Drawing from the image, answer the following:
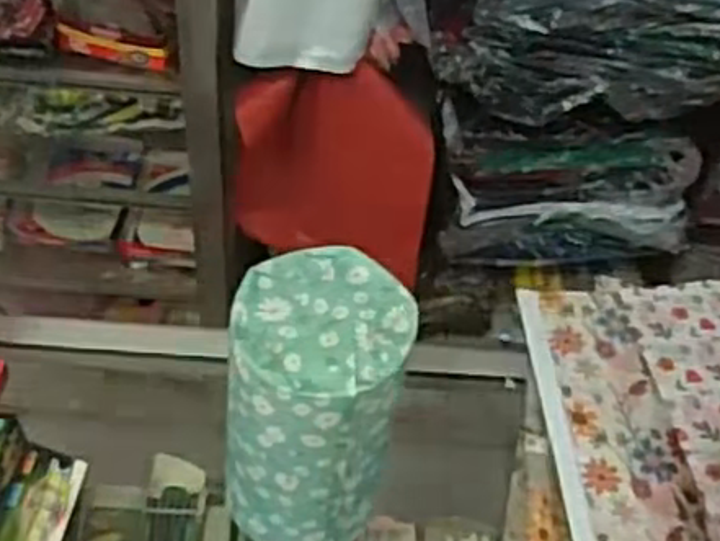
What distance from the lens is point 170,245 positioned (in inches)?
69.50

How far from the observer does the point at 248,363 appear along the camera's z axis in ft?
1.92

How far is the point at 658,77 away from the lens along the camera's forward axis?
1.27 metres

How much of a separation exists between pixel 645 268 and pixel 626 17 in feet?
2.38

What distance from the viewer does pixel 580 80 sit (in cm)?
127.7

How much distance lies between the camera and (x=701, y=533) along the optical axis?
2.428ft

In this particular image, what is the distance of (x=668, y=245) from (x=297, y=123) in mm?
576

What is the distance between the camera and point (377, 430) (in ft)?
2.05

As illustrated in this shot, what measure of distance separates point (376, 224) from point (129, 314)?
22.29 inches

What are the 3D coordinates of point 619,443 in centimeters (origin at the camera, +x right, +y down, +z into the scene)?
(18.3, 12.0, 75.7)

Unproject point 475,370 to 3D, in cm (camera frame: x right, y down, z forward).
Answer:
(8.9, 7.4, 81.3)

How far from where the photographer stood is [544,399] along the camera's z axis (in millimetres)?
766

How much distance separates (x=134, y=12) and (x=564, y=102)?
573 millimetres

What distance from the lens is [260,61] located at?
120.7cm

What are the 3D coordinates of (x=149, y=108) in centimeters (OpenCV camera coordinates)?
(-32.0, -24.5, 152.2)

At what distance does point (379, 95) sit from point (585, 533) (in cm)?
79.8

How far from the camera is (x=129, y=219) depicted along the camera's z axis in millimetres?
1714

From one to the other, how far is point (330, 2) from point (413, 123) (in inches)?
10.46
